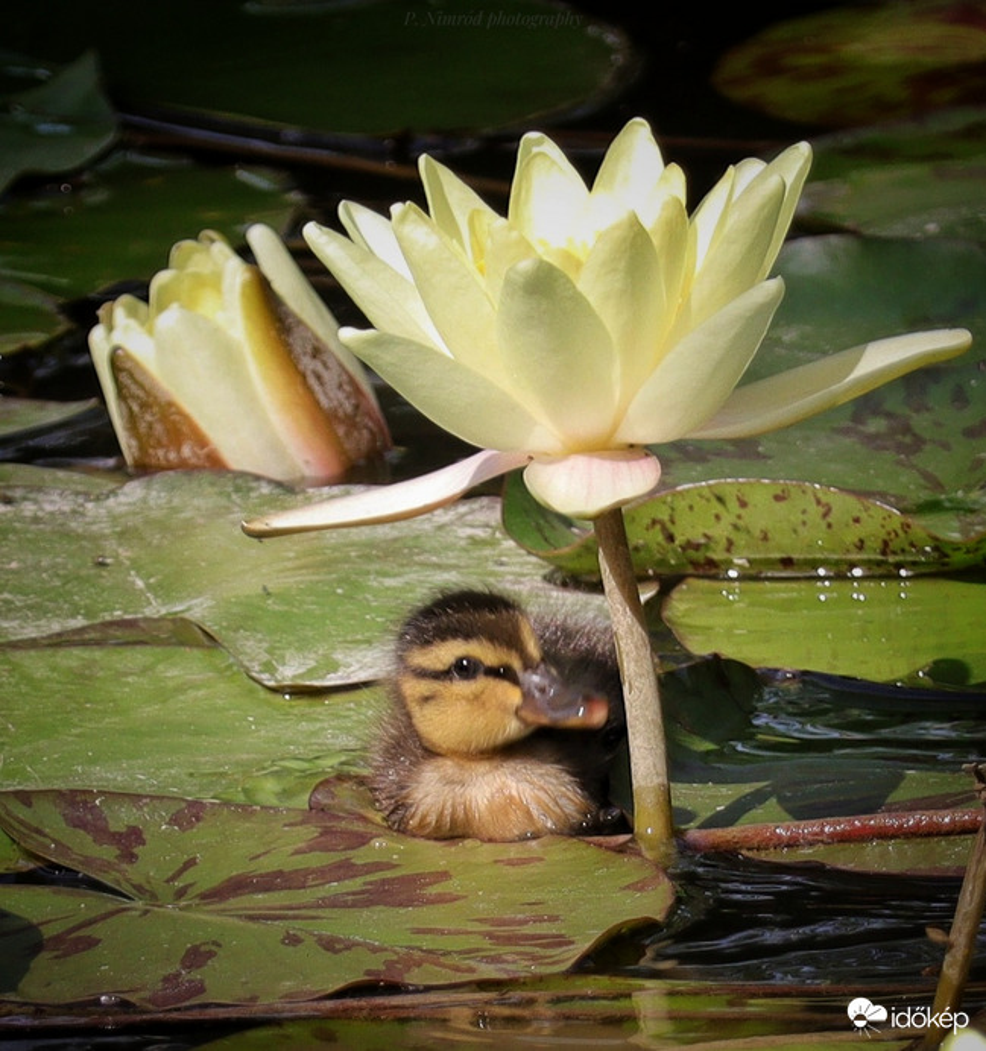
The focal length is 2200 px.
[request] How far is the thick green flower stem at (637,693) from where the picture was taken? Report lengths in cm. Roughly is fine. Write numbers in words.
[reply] thirty-seven centimetres
